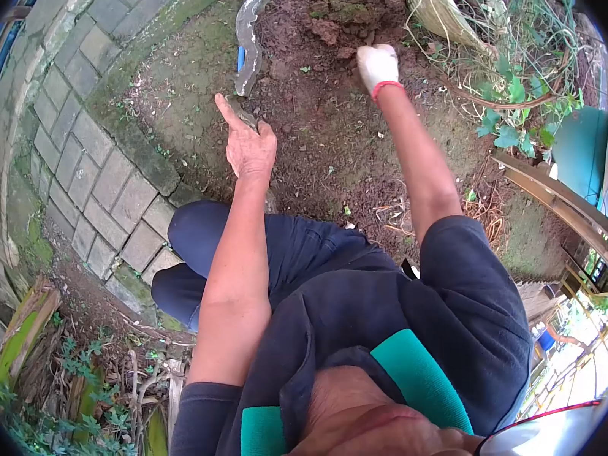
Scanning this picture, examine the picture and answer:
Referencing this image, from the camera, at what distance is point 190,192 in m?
0.62

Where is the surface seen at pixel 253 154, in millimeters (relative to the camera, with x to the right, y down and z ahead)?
(-81, -118, 357)

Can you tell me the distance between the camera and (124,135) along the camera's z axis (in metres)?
0.49

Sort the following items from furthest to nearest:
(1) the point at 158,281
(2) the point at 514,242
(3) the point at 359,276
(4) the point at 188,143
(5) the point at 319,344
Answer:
(2) the point at 514,242
(4) the point at 188,143
(1) the point at 158,281
(3) the point at 359,276
(5) the point at 319,344

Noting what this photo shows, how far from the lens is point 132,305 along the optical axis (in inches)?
29.45

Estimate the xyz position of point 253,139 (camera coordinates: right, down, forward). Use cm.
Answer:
(-8.0, -14.2, 35.2)

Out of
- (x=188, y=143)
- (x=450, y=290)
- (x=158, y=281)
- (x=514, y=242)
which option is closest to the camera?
(x=450, y=290)

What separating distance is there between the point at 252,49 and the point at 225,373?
0.44 m

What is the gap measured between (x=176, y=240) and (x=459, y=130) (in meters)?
0.73

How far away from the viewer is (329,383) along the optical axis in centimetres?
17.2

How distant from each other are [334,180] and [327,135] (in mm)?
109

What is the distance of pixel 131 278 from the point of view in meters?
0.69

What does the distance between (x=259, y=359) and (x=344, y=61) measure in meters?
0.53

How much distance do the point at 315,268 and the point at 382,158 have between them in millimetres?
313

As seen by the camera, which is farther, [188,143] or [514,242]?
[514,242]

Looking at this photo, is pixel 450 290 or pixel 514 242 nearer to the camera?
pixel 450 290

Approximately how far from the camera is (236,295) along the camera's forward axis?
244 mm

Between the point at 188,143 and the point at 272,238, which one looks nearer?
the point at 272,238

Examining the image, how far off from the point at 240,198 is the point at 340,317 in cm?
21.7

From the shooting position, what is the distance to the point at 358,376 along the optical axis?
17.2 cm

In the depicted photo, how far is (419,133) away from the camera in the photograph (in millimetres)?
282

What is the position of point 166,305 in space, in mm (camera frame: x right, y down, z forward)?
(-321, 186, 459)

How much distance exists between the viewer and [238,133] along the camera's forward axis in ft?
1.13
